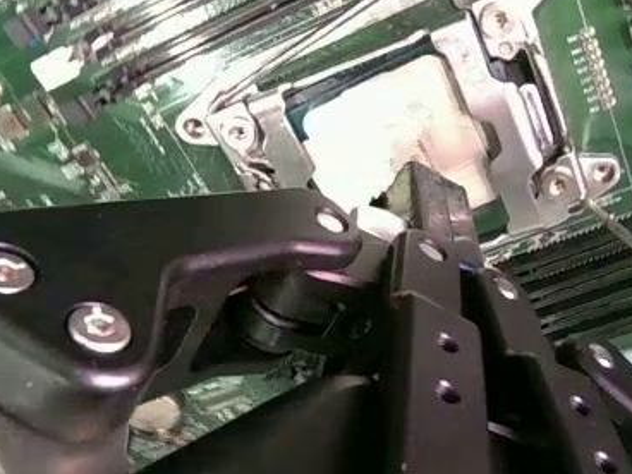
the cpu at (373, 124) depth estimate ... 17 cm.
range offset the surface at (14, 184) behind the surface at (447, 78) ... 4 cm.
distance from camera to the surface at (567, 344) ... 12 cm.
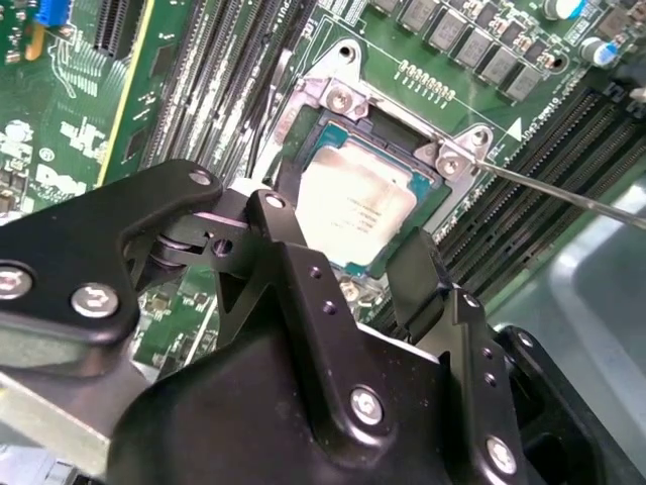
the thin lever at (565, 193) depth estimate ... 11 cm.
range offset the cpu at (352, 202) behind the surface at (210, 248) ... 5 cm.
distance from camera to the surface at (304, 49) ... 13 cm.
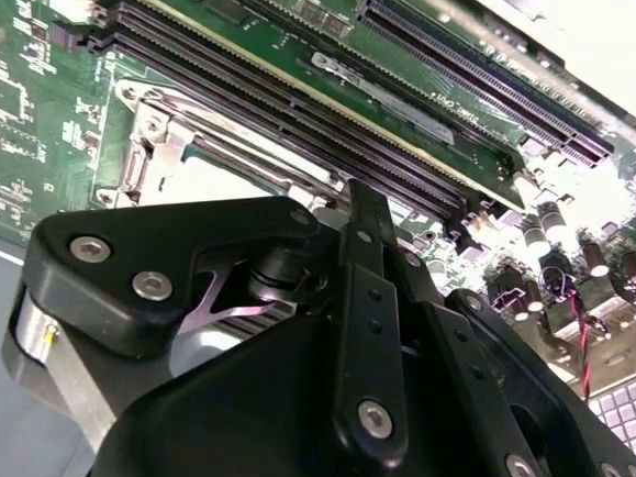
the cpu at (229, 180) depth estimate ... 17 cm.
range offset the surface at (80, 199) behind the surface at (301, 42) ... 7 cm.
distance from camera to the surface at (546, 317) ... 20 cm.
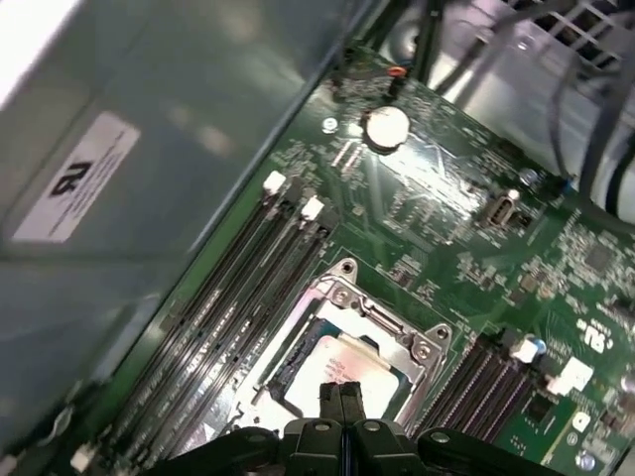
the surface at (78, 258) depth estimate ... 10 cm.
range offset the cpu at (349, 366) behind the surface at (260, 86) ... 4 cm.
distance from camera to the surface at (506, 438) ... 18 cm.
